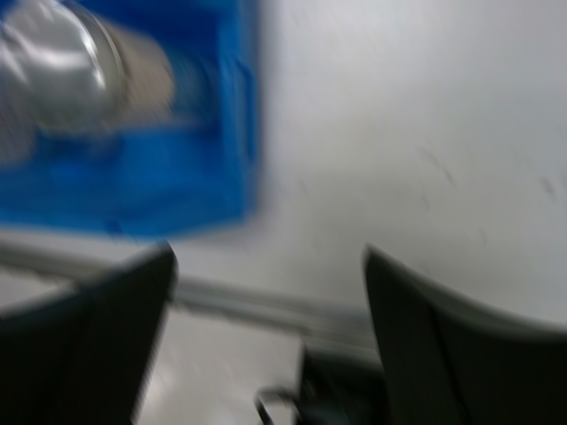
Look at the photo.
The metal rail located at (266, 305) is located 0.200 m from the end effector's fingertips.
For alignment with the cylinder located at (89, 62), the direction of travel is left.
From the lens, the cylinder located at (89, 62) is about 0.148 m away.
